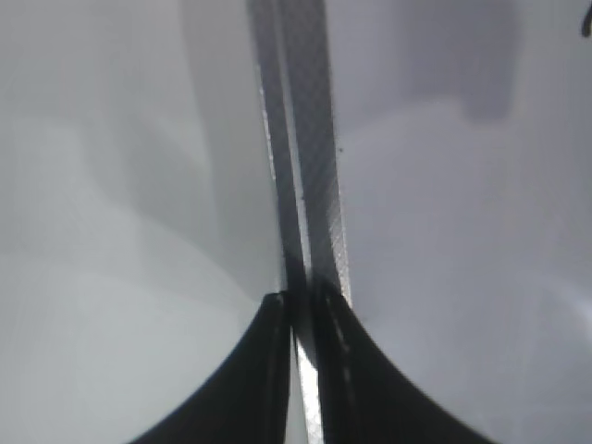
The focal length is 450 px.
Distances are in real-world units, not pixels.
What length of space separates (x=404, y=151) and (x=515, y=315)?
2.79 inches

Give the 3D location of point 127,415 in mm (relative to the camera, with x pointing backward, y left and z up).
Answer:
(-162, 59, -74)

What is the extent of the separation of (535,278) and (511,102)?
0.06 meters

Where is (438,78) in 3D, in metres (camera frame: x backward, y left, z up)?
(-0.123, -0.038, 0.035)

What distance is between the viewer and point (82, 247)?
142 millimetres

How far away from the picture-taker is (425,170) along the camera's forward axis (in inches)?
5.19

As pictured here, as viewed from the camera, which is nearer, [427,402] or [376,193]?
[427,402]

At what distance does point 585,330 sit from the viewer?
0.512ft

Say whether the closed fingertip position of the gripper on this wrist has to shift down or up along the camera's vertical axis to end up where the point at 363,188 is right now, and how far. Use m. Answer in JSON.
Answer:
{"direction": "up", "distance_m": 0.037}

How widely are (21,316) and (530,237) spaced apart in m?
0.16

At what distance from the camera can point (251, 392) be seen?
0.07 metres

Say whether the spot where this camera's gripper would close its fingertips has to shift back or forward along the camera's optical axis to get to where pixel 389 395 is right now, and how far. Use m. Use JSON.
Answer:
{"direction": "back", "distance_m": 0.047}

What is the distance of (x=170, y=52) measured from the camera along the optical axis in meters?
0.12

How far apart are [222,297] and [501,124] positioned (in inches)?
3.92

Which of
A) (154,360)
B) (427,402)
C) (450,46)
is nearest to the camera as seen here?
(427,402)

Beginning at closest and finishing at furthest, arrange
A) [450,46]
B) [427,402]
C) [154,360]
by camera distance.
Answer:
1. [427,402]
2. [450,46]
3. [154,360]

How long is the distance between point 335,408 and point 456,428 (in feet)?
0.07

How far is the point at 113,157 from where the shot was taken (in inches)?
5.26

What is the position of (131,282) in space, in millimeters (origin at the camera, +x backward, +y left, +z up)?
(-147, 53, -24)

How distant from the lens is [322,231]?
12.7 centimetres

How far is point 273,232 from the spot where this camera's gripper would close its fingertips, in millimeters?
32

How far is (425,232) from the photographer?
13.8 cm

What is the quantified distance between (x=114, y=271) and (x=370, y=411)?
0.10 meters

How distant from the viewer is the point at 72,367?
154 millimetres

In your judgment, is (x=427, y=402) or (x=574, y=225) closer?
(x=427, y=402)

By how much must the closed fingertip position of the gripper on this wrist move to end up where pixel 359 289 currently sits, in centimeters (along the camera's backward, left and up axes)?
(-2.1, -1.7, 0.6)

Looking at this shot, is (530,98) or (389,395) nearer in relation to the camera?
(389,395)
